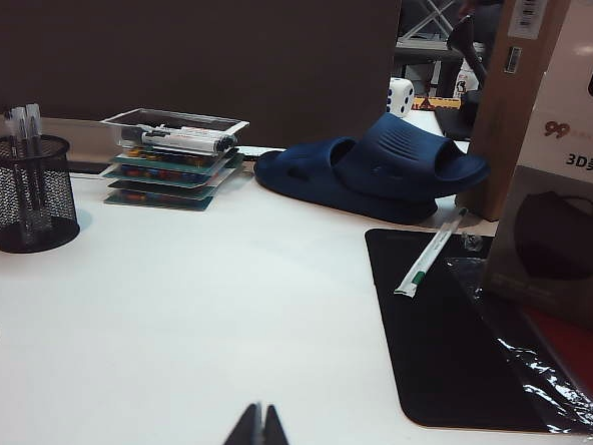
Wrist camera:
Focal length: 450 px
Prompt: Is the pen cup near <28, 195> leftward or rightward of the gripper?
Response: left

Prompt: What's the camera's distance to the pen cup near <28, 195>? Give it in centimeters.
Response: 44.3cm

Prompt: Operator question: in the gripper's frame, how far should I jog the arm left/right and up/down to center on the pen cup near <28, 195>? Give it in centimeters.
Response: left by 26.5cm, down by 11.4cm

